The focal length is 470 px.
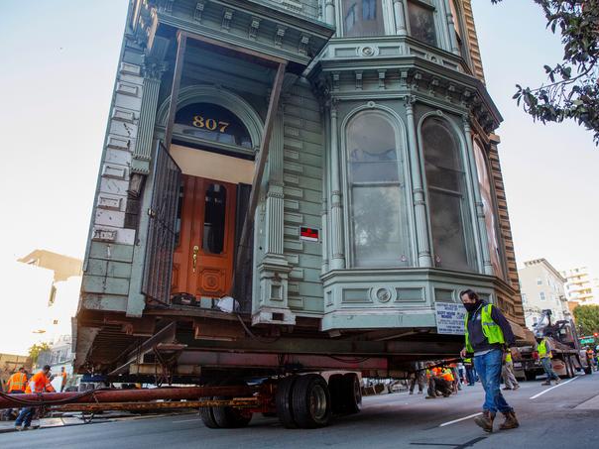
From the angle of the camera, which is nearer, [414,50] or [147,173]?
[147,173]

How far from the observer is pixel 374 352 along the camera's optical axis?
960 centimetres

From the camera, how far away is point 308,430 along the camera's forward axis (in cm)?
802

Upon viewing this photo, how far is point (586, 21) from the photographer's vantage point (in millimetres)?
5810

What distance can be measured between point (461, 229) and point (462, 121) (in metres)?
2.65

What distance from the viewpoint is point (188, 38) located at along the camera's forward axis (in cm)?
816

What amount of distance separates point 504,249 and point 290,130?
5990 mm

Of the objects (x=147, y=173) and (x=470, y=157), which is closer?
(x=147, y=173)

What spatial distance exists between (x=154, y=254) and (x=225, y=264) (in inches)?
117

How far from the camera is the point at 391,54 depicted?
10530 millimetres

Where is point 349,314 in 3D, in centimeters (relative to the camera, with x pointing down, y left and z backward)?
(155, -86, -812)

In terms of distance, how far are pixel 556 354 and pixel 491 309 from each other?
1980 centimetres

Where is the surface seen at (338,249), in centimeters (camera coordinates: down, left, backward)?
(46, -73, -881)

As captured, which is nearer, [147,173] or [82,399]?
[82,399]

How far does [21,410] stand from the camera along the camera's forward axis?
45.4 feet

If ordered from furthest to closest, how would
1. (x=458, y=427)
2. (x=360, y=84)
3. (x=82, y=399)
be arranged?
(x=360, y=84), (x=458, y=427), (x=82, y=399)

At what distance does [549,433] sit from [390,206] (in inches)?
186

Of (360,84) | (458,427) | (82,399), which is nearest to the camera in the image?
(82,399)

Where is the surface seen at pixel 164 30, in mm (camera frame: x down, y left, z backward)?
(-3366, 2344, -8231)

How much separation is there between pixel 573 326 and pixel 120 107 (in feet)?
93.7

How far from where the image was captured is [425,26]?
1187 centimetres

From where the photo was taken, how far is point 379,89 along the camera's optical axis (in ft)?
33.0

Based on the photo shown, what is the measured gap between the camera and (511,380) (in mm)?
16719
